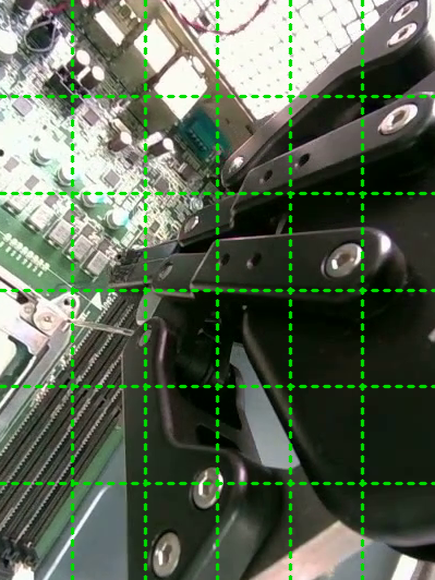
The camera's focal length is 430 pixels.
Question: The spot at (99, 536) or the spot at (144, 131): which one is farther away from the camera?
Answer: the spot at (144, 131)

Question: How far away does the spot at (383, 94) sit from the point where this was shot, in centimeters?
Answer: 10.0 cm

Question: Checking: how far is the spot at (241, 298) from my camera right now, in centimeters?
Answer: 9.3 cm

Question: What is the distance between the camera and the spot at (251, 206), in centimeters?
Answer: 10.6 cm

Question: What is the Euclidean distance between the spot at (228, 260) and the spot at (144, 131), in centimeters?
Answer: 14.3 cm

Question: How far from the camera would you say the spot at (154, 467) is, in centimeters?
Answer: 8.7 cm

